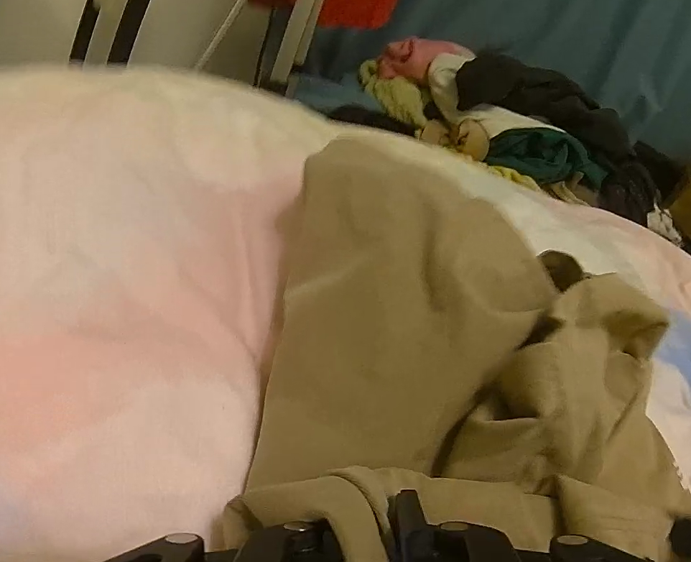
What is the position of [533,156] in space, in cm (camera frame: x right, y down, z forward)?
(41.0, -28.9, 113.1)

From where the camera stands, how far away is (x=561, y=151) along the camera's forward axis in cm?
111.4

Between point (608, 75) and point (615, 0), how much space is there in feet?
0.81

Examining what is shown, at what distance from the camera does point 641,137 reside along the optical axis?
1.52 m

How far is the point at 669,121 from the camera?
1.47 metres

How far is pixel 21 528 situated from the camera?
13.9cm

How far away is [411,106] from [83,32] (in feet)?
2.88

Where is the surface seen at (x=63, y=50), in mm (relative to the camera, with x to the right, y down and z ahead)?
(-937, -805, 1504)

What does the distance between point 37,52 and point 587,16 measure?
1.72 m

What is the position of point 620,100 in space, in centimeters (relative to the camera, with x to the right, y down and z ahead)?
(82.6, -59.3, 144.5)

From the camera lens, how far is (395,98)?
125.0cm

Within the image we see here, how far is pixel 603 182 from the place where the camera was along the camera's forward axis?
3.925 feet

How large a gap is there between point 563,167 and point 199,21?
1149mm

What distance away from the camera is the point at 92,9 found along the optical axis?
1.15 metres

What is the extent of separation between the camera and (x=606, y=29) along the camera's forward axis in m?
1.34

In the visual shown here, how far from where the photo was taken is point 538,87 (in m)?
1.13
